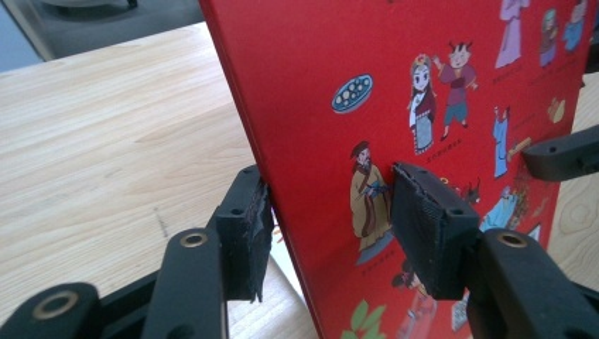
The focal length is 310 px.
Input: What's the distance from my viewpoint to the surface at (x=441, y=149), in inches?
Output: 4.0 inches.
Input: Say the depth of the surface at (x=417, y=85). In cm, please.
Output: 8.9 centimetres.
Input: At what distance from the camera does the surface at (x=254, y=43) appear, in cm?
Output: 6.3 centimetres.
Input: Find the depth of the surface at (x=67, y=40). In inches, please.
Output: 56.7 inches.
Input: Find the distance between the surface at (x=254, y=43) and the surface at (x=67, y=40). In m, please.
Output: 1.853 metres.
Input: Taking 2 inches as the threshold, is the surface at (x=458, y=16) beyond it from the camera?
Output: Yes.
